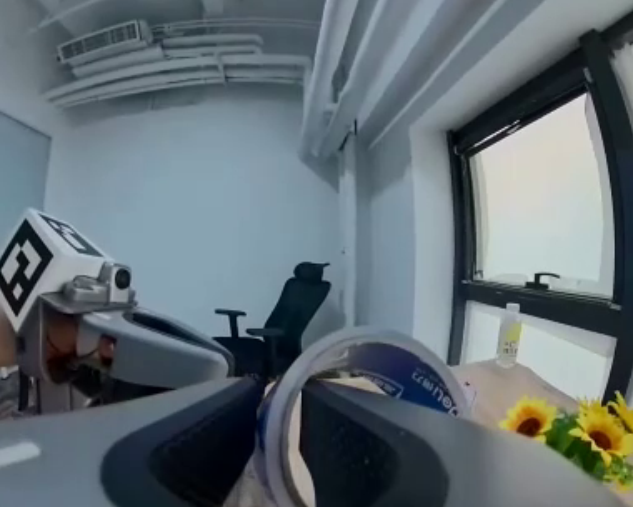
Q1. So how far away from us is the surface at (450, 357) in this picture?
A1. Close to 1.36 meters.

Q2. So how far away from us is the surface at (135, 379) in this picture?
A2. Close to 0.12 meters.

Q3. So how far away from us is the surface at (214, 250) in this picture?
A3. Close to 2.26 meters.

Q4. So how far away from us is the surface at (279, 77) in this picture?
A4. Close to 2.04 meters.

Q5. So how far away from us is the surface at (130, 145) in this picture?
A5. Close to 2.09 meters.

Q6. So how far away from us is the surface at (325, 234) in this picture?
A6. Close to 2.42 meters.

Q7. From this vantage point, how far off is the surface at (274, 97)?
A7. Around 2.32 meters.

